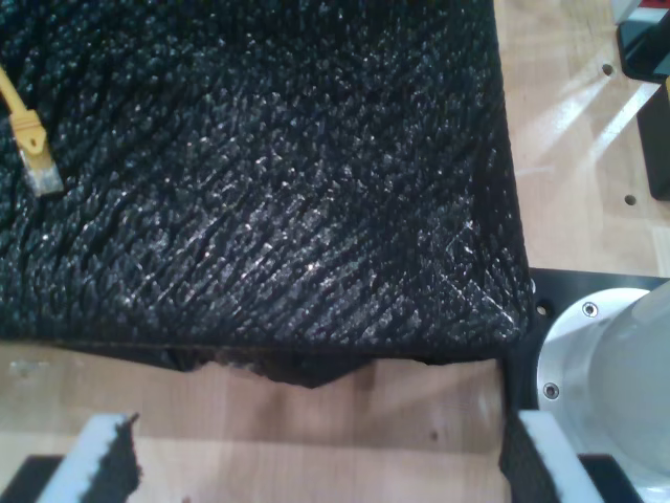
- hey which is further back, pixel column 396, row 278 or pixel column 501, row 389
- pixel column 501, row 389
- hey which is further back, pixel column 109, row 179 or pixel column 255, row 474
- pixel column 255, row 474
- what's the real distance pixel column 396, row 278 to pixel column 288, row 143
Report lengths in cm. Roughly is fine. Write numbers in words.
- eight centimetres
- I'm wondering how far pixel column 501, row 389 is from pixel column 109, row 179. Report lengths in cm. Roughly is fine. Write numbers in words.
- twenty-three centimetres
- From the camera, how far is pixel column 288, row 143? Report lengths in cm. Roughly is fine. Write numbers in words.
- twenty-nine centimetres
- Let me know the depth of pixel column 79, row 163. Report lengths in cm. Roughly is fine. Write numbers in words.
- twenty-seven centimetres
- Say the depth of pixel column 340, row 349. Report lengths in cm. Roughly is fine. Write numbers in words.
- twenty-six centimetres
- What's the spatial distance between pixel column 340, row 349 and pixel column 255, row 474? Report lengths in cm. Roughly is fine. Write numbers in words.
- ten centimetres
